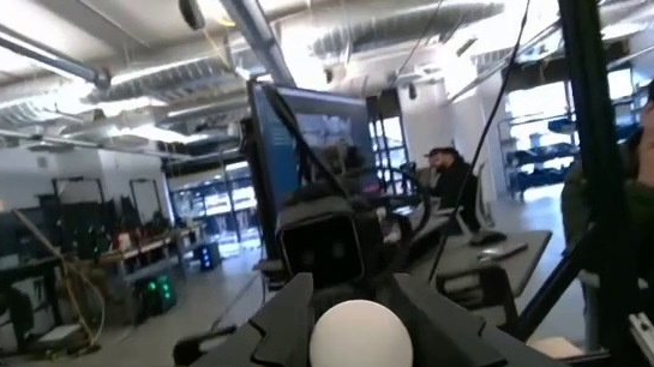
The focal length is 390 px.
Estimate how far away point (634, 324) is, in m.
0.51
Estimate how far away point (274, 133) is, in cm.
110.8
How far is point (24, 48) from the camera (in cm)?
318.0
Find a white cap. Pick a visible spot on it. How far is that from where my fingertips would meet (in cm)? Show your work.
Where the fingertips would meet: at (352, 287), depth ≈ 11.0 cm
White cap: at (359, 337), depth ≈ 8.1 cm
Forward = object depth - fingertip depth = 8.1 - 11.0 = -2.9 cm
Right of the fingertips ≈ -0.1 cm
Down from the fingertips ≈ 0.6 cm
Straight-line distance = sqrt(forward^2 + right^2 + down^2) = sqrt((-2.9)^2 + (-0.1)^2 + 0.6^2) = 3.0 cm
